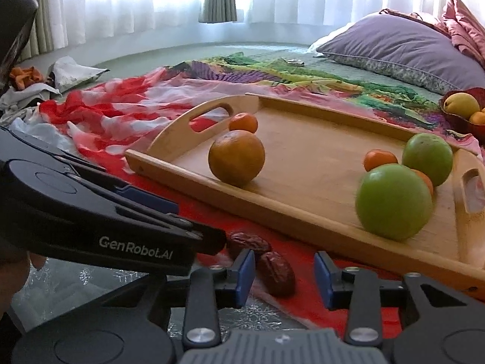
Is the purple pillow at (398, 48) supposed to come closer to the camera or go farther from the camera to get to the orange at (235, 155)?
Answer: closer
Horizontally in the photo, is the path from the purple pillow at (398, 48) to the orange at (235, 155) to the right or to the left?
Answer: left
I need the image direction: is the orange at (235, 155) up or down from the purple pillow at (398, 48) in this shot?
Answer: down
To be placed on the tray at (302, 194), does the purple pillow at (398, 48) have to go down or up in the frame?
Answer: down
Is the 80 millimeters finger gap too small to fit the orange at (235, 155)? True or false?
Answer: false
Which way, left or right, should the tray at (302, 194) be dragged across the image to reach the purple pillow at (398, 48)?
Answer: right
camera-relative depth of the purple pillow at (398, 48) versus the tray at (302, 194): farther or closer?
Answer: farther
